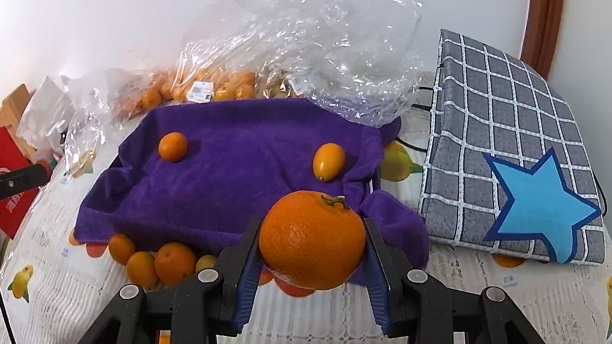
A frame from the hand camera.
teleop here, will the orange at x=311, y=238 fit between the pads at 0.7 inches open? No
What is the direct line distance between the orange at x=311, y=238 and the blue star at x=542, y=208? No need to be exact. The segment joining the orange at x=311, y=238 and the blue star at x=542, y=208 has a length of 10 inches.
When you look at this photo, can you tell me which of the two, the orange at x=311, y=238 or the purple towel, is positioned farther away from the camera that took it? Of the pair the orange at x=311, y=238 and the purple towel, the one farther out is the purple towel.
